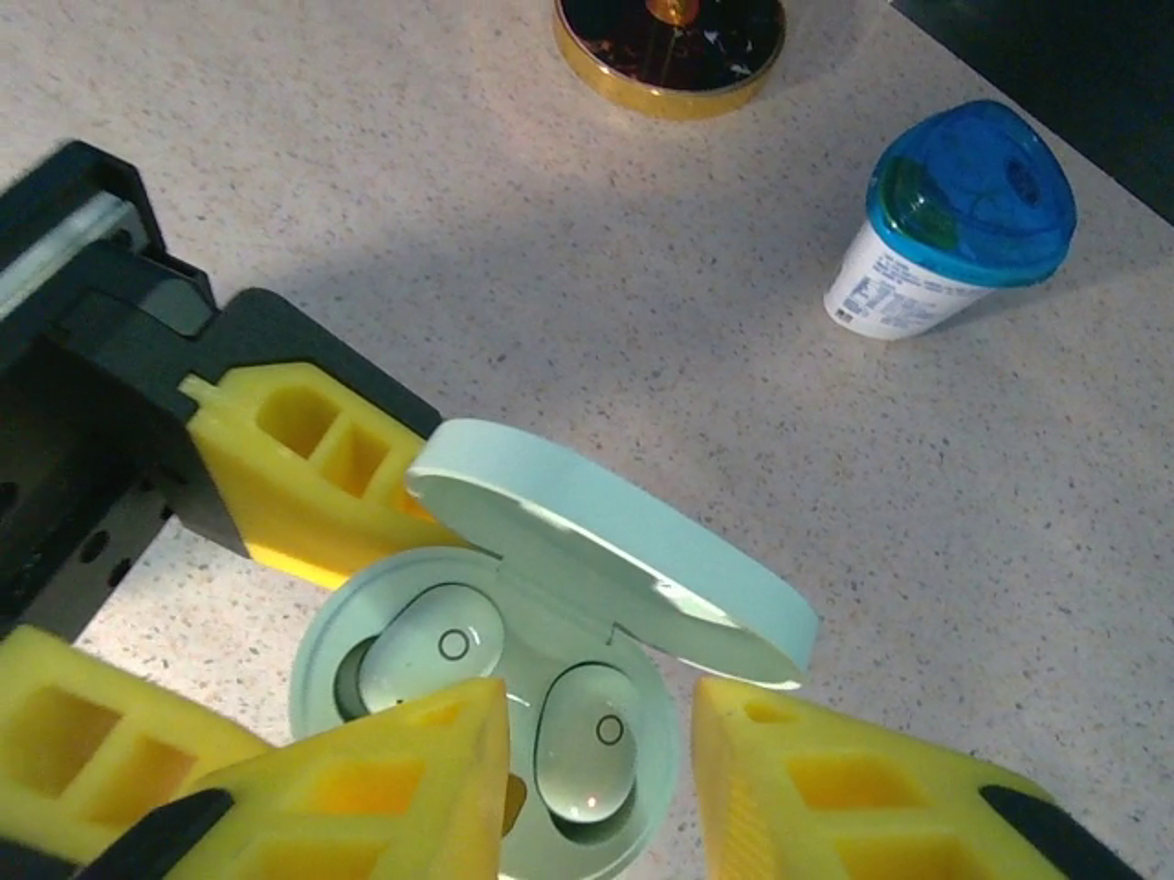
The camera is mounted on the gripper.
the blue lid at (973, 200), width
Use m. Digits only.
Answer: 0.095
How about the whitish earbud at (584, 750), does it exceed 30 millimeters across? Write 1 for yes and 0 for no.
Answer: 0
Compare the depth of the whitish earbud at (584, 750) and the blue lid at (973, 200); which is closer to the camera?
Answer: whitish earbud
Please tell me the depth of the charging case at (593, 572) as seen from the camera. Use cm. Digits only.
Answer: 11.2
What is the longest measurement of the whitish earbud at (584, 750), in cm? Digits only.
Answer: 2.2
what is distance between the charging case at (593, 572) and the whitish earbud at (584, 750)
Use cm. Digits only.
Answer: 2.6
